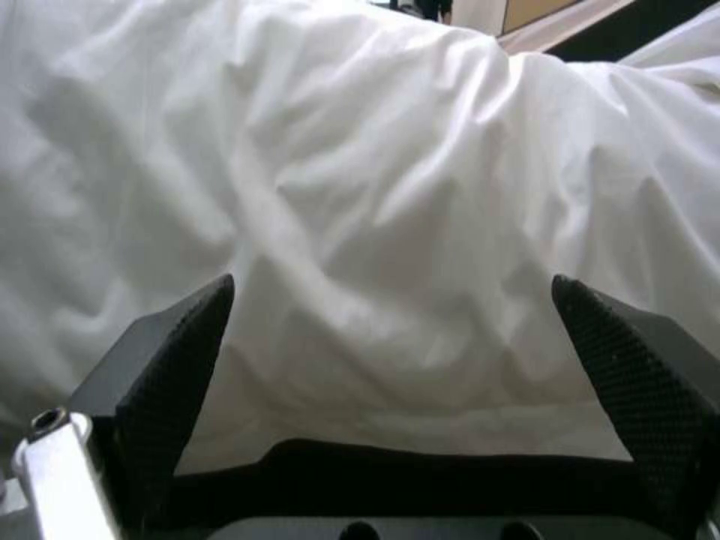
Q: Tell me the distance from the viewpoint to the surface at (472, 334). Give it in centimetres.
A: about 25 centimetres
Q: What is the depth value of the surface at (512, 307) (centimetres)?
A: about 25 centimetres
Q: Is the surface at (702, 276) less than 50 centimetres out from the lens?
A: yes
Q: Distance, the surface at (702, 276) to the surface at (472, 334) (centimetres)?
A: about 16 centimetres
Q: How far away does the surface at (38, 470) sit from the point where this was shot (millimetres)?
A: about 62 millimetres
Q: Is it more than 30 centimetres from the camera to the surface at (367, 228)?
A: no
